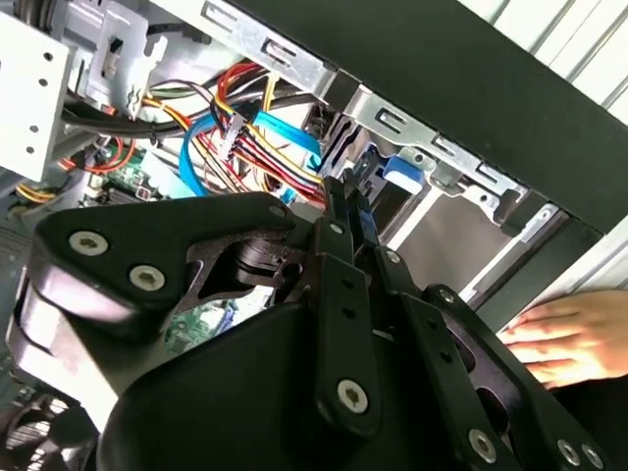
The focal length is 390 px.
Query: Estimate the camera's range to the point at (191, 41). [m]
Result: Approximately 0.285 m.
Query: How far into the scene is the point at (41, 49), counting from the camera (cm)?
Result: I'd estimate 14.0 cm.
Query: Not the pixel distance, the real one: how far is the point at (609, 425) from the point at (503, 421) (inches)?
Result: My estimate is 22.6 in.
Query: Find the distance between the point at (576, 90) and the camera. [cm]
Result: I'd estimate 13.5 cm.
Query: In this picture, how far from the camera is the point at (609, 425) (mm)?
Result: Close to 506 mm.
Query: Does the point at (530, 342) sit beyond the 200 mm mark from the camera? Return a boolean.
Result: True
